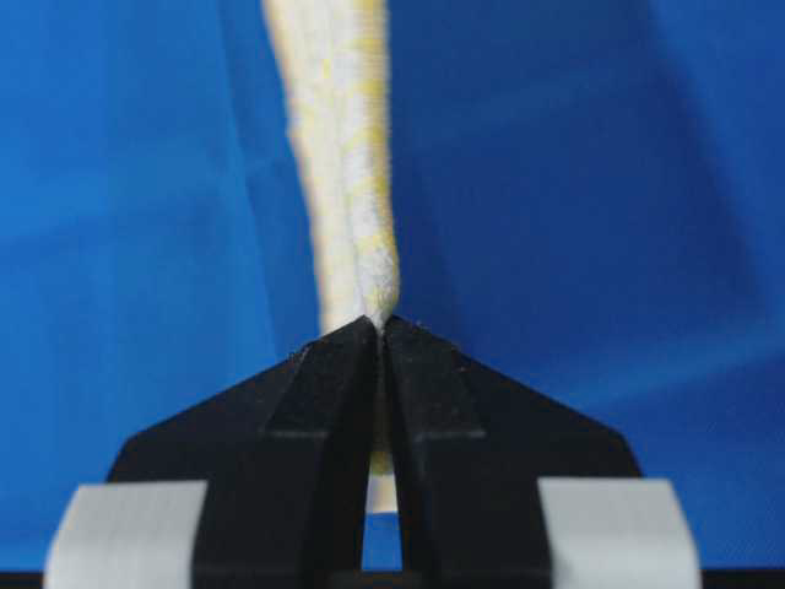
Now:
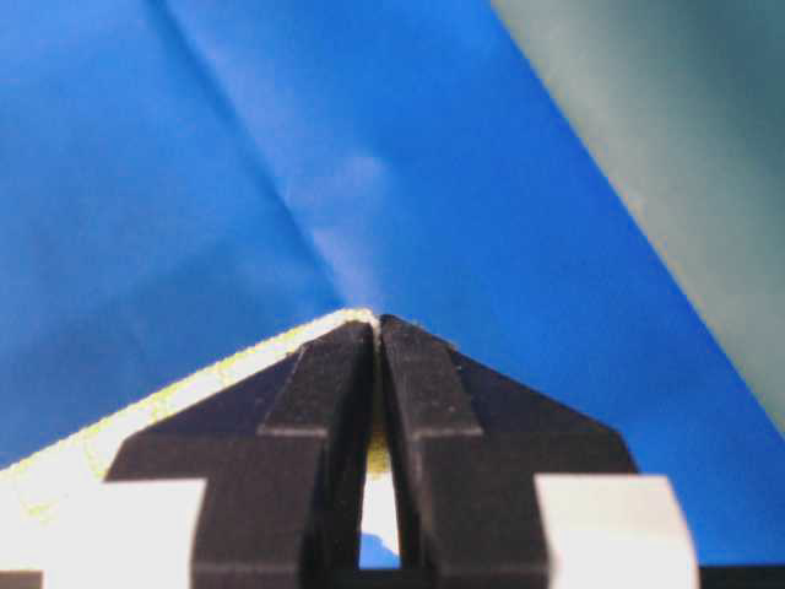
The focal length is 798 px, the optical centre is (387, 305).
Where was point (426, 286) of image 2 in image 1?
out of view
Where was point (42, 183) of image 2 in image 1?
out of view
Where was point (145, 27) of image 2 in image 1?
out of view
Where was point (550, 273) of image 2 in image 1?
out of view
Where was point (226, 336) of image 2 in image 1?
out of view
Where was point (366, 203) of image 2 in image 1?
out of view
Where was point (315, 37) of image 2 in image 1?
out of view
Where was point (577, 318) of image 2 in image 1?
out of view
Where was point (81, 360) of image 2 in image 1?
[699, 36]
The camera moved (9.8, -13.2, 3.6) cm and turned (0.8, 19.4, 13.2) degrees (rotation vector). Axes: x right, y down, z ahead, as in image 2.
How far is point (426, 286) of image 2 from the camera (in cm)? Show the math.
Match in image 1: out of view, so can't triangulate
Depth by eye ≈ 30.6 cm
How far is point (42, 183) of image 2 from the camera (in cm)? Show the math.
Match in image 1: out of view, so can't triangulate
Depth by eye ≈ 31.6 cm
